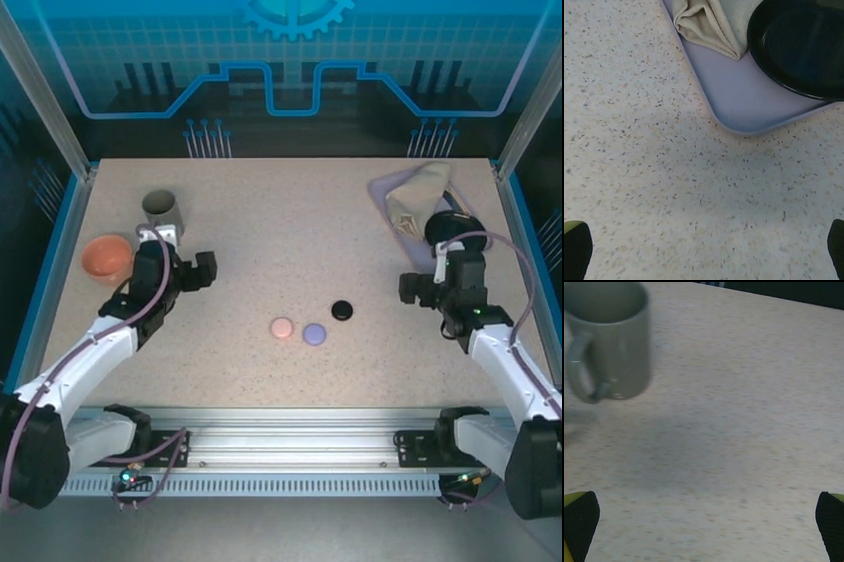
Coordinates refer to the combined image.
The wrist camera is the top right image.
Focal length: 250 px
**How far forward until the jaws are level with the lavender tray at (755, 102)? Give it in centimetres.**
16.0

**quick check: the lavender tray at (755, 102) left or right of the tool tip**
right

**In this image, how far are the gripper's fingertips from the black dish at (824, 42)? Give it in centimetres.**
23.6

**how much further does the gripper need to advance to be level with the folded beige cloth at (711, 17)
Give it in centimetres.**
19.4

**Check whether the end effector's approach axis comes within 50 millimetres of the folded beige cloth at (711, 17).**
No

